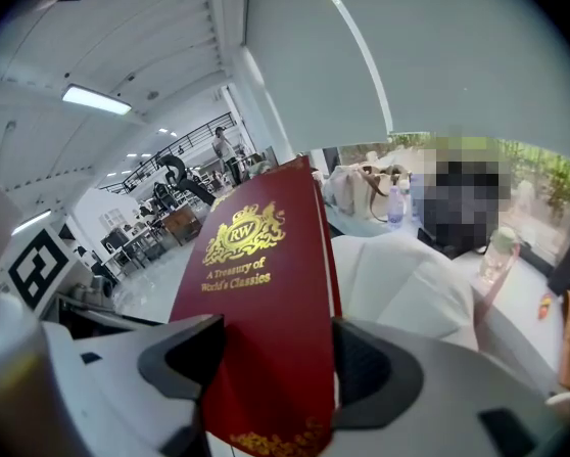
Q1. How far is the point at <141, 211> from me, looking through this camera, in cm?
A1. 338.1 centimetres

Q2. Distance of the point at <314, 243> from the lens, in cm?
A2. 10.0 centimetres

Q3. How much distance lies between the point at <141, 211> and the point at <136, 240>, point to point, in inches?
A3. 53.1 inches

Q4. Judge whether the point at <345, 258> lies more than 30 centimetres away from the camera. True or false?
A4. True

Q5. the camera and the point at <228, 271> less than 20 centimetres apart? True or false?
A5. True

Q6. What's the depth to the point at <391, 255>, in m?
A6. 0.488 metres

